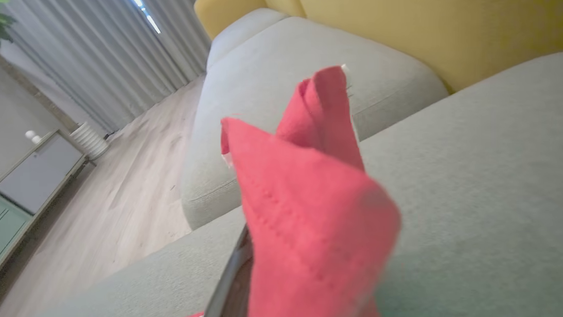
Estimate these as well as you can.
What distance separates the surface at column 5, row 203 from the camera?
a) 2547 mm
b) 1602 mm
b
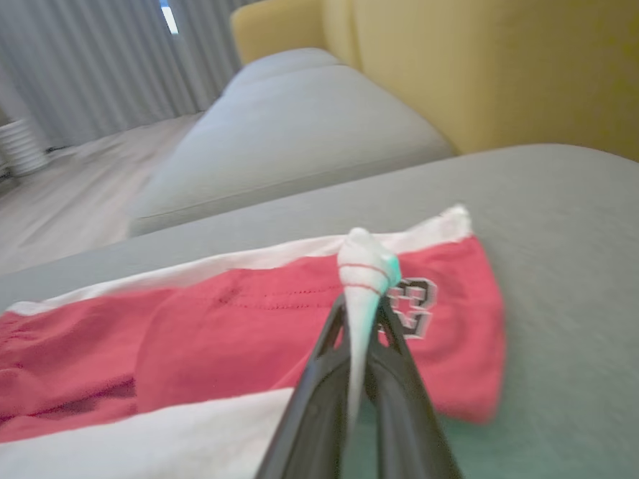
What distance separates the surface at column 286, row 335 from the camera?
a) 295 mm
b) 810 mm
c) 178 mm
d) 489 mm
c
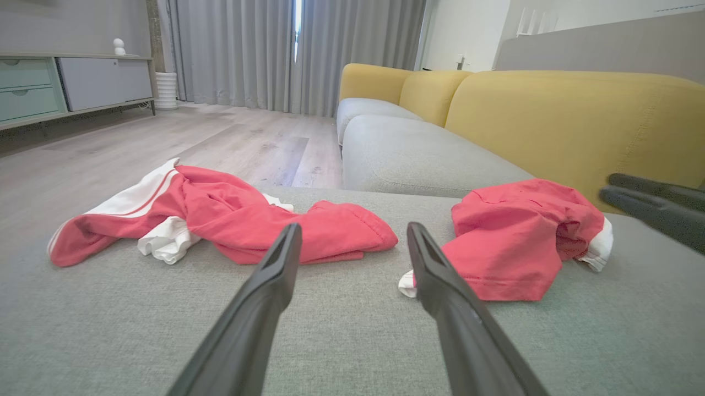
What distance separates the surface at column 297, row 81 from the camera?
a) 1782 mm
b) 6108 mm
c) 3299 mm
c
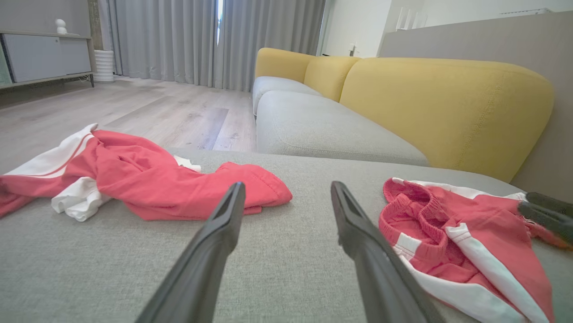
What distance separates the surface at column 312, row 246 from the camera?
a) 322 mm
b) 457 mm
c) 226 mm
c
